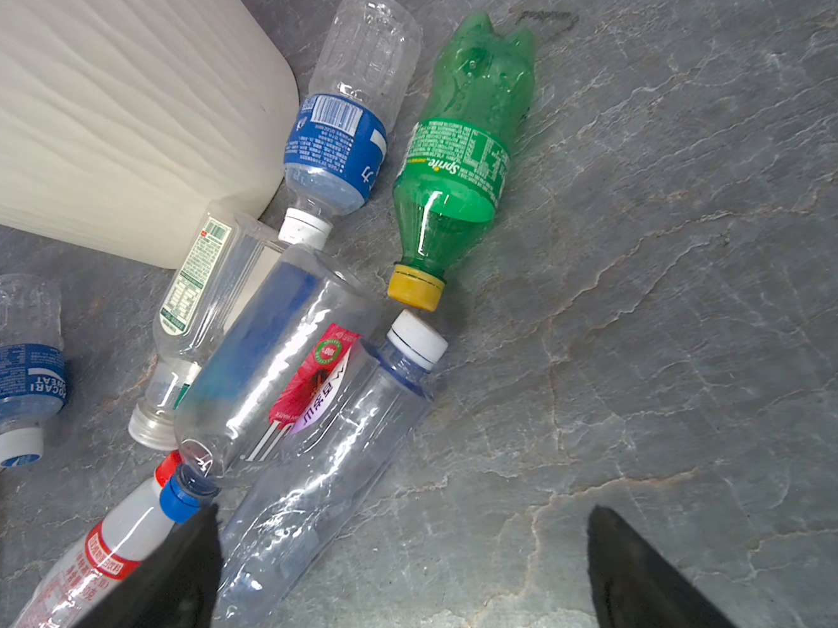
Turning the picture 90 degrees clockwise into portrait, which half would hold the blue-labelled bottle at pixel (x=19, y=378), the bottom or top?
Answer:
top
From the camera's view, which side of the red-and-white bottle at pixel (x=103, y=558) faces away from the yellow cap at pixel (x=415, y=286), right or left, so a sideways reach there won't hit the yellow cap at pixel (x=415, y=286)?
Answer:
left
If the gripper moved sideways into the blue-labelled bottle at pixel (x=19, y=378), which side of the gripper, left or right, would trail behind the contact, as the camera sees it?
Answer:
right
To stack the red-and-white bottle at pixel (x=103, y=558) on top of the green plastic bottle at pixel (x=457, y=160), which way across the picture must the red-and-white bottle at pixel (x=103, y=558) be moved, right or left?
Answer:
right
